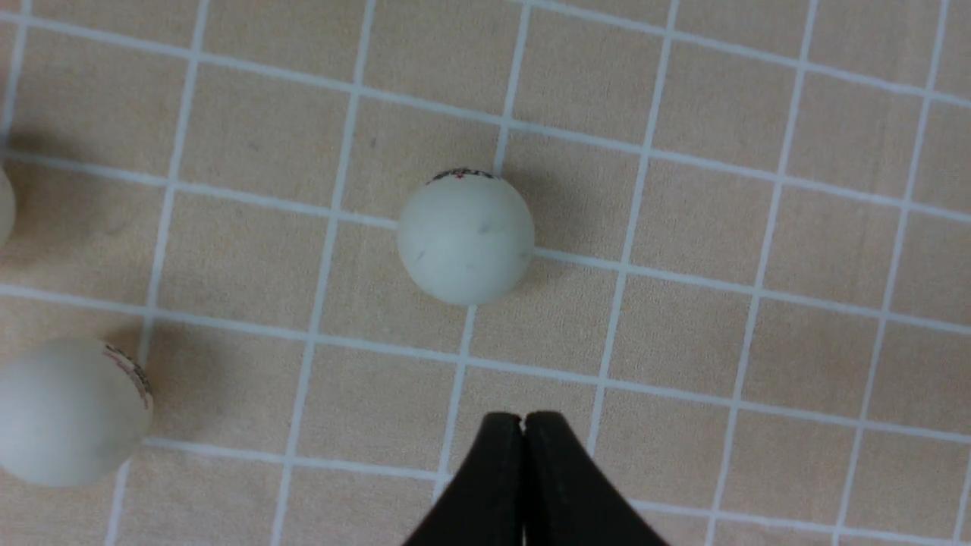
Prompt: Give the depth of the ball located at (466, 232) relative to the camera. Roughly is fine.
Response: 18 cm

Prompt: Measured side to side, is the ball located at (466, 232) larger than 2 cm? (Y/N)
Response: Y

